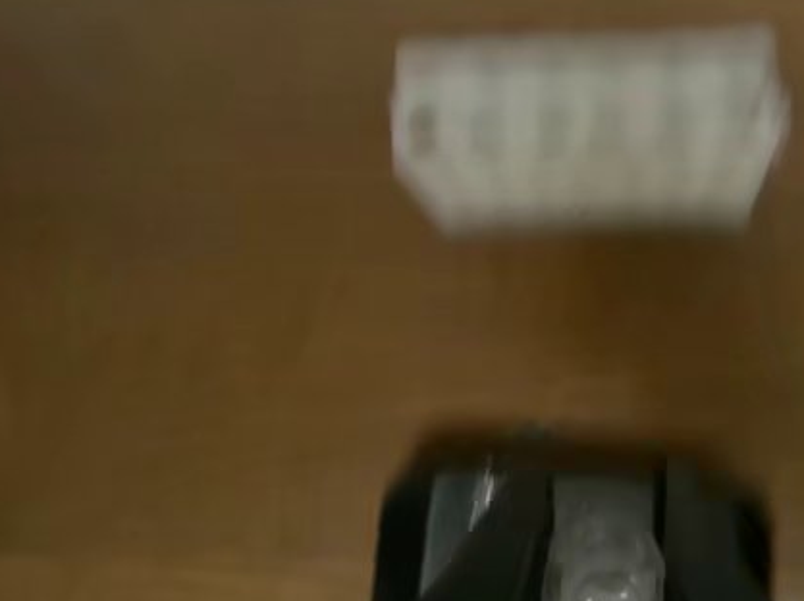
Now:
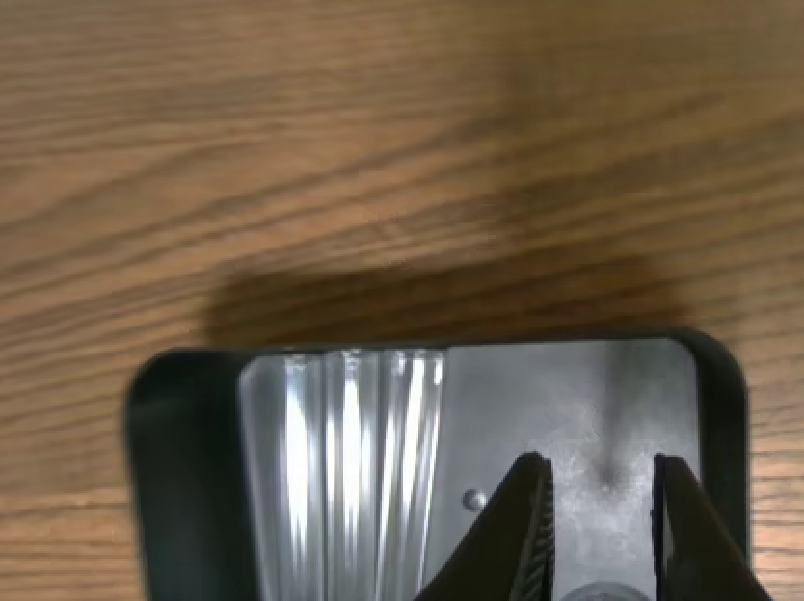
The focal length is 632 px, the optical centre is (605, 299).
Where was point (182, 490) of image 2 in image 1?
[388, 577]
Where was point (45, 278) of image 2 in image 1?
[311, 426]
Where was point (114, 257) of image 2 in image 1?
[359, 418]
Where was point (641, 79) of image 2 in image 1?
[706, 351]
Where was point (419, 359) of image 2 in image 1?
hidden
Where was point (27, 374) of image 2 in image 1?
[281, 489]
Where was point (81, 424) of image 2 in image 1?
[306, 529]
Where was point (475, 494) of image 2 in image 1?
out of view
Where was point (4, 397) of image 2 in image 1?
[261, 503]
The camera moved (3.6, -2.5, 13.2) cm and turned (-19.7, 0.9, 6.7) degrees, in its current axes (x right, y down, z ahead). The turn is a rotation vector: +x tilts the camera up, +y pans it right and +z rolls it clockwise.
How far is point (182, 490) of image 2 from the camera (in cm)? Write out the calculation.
Same point in image 1: (388, 577)
Lens distortion: small
Corrected for the turn = (388, 577) rotated by (19.7, -0.9, -6.7) degrees = (416, 366)
Parallax in x = 416 - 182 = 234 px
Pixels from centre = 416 - 605 = -189 px
Depth = (focal length * move right - pixels from centre * move ahead) / parallax = (632 * 3.6 - (-189) * 13.2) / 234 = (2275.2 - (-2494.8)) / 234 = 4770 / 234 = 20.4 cm
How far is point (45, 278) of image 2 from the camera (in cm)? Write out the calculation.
Same point in image 1: (311, 426)
Lens distortion: too large to triangulate
Estimated depth ~ 22.9 cm
